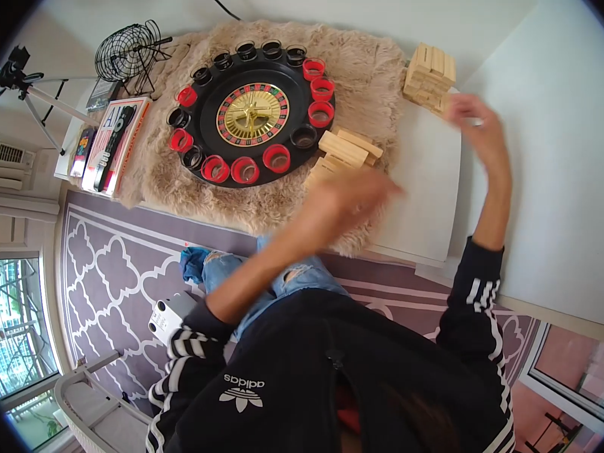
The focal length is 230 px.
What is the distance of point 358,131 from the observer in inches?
14.23

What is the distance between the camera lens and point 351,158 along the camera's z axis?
1.013 ft

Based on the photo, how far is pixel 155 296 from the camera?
2.616ft

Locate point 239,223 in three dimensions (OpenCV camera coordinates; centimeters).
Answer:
(-10.0, -0.5, 36.2)

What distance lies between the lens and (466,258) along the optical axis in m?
0.283

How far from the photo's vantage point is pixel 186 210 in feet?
1.185

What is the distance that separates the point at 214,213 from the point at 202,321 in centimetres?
17.2

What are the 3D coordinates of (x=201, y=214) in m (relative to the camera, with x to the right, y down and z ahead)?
(-0.172, -0.021, 0.368)

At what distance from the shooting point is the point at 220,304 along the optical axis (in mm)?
260

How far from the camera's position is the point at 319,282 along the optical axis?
55.0 centimetres

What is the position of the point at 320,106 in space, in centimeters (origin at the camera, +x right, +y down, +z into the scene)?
(2.6, -18.4, 32.0)

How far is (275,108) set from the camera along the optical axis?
14.71 inches

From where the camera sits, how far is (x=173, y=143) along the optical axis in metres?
0.338
